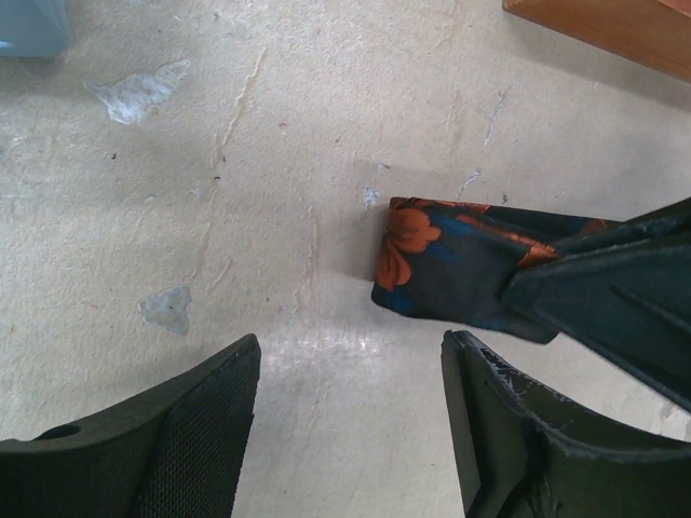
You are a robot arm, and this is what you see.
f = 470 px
**Question:** Length of the straight line joining the spot at pixel (634, 97) and the spot at pixel (254, 199) (inches)? Leave out the unit.
**Answer:** 8.4

**Question:** Length of the straight line joining the spot at pixel (424, 385) and the spot at pixel (423, 253) (inches)? Leave out the unit.
**Answer:** 3.2

**Question:** Length of the straight line joining the spot at pixel (230, 448) and the spot at pixel (498, 371) (inches)? Leave out the unit.
**Answer:** 2.7

**Question:** How much extra depth does the spot at pixel (423, 253) have over the spot at pixel (498, 371) (inches)? Leave out the unit.
**Answer:** 2.2

**Question:** How far back from the lens is the spot at pixel (254, 199) (inches)? Leave out the unit.
**Answer:** 6.7

**Question:** Estimate the camera's range to the spot at pixel (424, 385). (in inches) Leave out the unit.
**Answer:** 8.4

